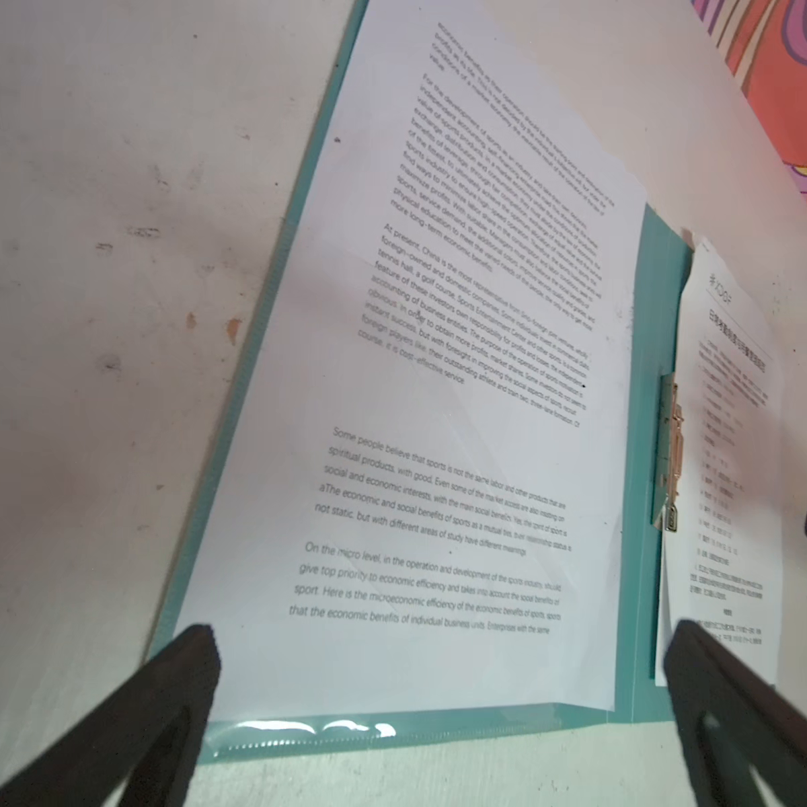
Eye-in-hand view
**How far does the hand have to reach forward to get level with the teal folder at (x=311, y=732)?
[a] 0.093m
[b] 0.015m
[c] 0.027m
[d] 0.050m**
c

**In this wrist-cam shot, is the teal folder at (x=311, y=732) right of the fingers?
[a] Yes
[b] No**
b

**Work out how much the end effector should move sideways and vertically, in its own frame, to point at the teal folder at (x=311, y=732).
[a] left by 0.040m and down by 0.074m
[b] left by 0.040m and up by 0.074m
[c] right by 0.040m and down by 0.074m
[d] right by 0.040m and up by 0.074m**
a

